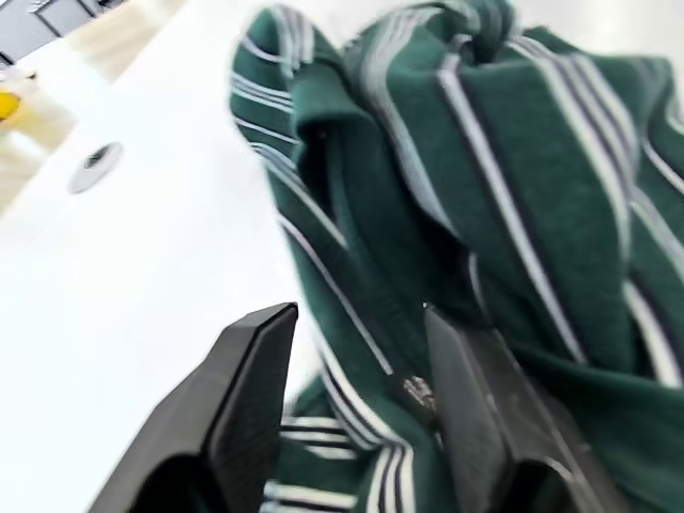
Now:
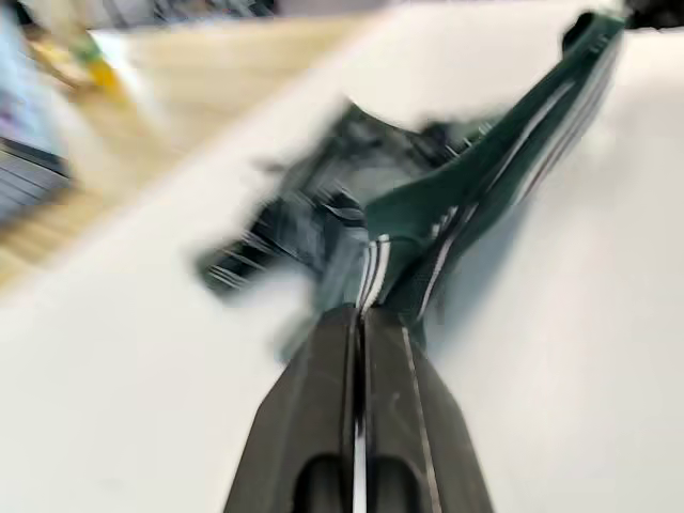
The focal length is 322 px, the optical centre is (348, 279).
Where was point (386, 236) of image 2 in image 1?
moved
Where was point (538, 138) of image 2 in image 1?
moved
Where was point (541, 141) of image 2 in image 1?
moved
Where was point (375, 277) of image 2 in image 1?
moved
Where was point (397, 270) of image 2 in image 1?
moved
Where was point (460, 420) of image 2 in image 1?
on the gripper
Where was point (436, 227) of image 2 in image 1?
moved
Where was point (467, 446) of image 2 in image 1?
on the gripper
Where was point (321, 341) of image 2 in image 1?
on the gripper
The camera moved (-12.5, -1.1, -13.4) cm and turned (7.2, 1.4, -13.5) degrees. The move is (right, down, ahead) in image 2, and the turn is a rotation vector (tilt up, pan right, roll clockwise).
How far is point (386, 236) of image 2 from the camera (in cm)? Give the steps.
Match in image 1: it moved, so can't triangulate
Depth: about 11.9 cm
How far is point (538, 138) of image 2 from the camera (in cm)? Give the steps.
Match in image 1: it moved, so can't triangulate
Depth: about 13.7 cm
